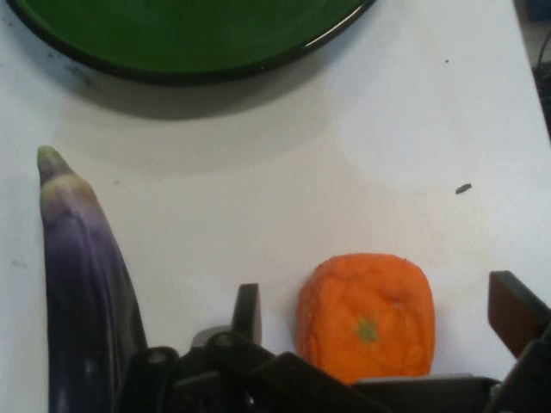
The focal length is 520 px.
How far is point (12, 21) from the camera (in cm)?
28.1
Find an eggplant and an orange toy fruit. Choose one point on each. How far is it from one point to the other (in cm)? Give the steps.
Eggplant: pixel (82, 293), depth ≈ 21.3 cm
Orange toy fruit: pixel (366, 314), depth ≈ 19.9 cm
Difference in the image plane ≈ 11.3 cm
Depth difference = 21.3 − 19.9 = 1.4 cm
Distance = √(difference in the image plane² + depth difference²) = √(11.3² + 1.4²) = 11.4 cm
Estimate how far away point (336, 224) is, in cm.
24.5
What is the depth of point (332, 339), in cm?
19.6
